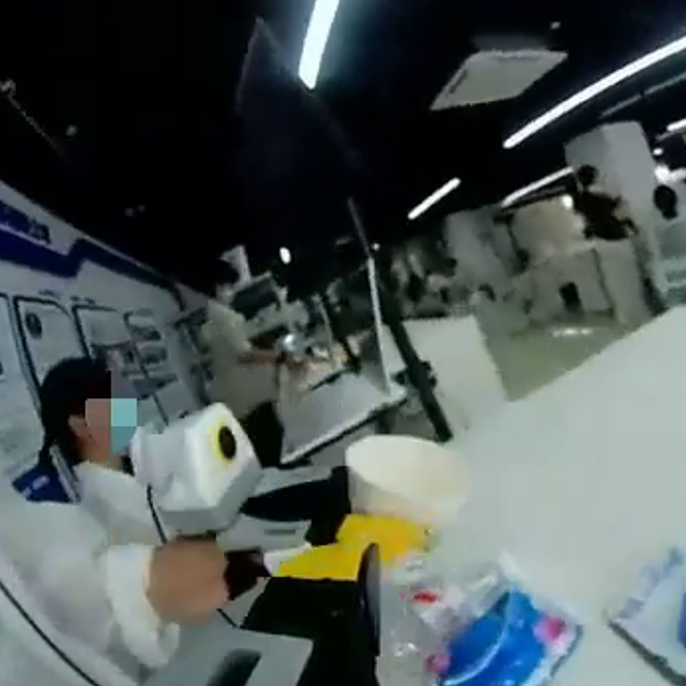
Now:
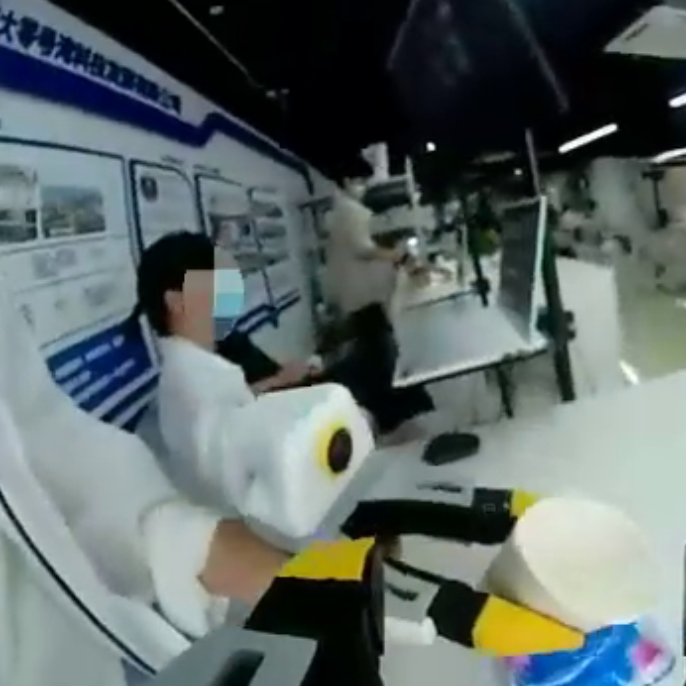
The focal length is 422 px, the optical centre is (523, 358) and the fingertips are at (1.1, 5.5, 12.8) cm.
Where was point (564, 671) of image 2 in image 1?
[478, 660]
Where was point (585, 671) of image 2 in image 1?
[498, 656]
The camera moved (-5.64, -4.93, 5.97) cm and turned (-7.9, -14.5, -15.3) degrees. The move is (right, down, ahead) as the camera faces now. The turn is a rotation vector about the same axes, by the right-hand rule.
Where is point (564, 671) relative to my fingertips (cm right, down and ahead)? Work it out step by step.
Match in image 1: (478, 660)
Lens distortion: too large to triangulate
Depth ≈ 27.8 cm
Right of the camera ≈ 3.4 cm
Down from the camera ≈ 26.1 cm
Offset = (right, down, depth) - fingertips = (3.4, 26.1, 27.8) - (1.1, 5.5, 12.8) = (2.3, 20.6, 15.0) cm
If I closed now, would that point be between the fingertips? no
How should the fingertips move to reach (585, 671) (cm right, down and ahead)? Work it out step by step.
Match in image 1: (498, 656)
Lens distortion: too large to triangulate
Depth ≈ 27.7 cm
Right of the camera ≈ 5.2 cm
Down from the camera ≈ 26.1 cm
Offset = (right, down, depth) - fingertips = (5.2, 26.1, 27.7) - (1.1, 5.5, 12.8) = (4.1, 20.6, 14.9) cm
If I closed now, would that point be between the fingertips? no
